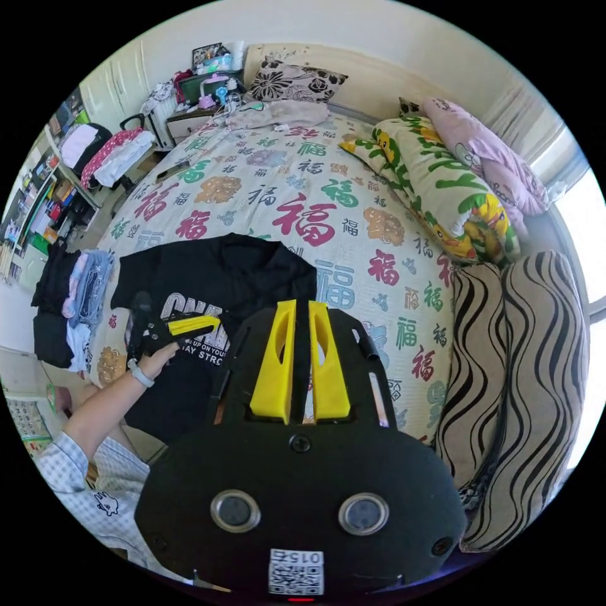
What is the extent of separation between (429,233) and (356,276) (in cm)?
49.6

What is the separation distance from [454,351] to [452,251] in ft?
1.39

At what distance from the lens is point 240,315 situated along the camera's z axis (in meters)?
0.48

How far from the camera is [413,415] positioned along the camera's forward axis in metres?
0.48

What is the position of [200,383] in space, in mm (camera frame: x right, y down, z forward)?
(-292, 209, 423)

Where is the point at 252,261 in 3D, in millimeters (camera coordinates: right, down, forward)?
(-155, -143, 508)

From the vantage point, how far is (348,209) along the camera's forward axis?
0.62 metres

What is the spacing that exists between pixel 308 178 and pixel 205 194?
0.43 m

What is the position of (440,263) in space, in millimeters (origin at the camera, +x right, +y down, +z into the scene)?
(611, -202, 642)

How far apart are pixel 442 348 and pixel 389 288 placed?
0.33 meters

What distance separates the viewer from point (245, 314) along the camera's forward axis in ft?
1.54

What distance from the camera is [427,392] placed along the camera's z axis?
0.51m

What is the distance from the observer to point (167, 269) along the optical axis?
1.567 ft

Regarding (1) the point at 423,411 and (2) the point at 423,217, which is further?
(2) the point at 423,217

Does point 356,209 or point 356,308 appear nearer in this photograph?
point 356,308

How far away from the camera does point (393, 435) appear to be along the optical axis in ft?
0.15

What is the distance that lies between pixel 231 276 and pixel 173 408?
439 mm

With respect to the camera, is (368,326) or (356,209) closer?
(368,326)

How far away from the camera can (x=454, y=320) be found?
1.898 ft

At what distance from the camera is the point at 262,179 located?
0.61 meters

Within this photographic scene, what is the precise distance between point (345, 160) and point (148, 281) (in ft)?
3.34
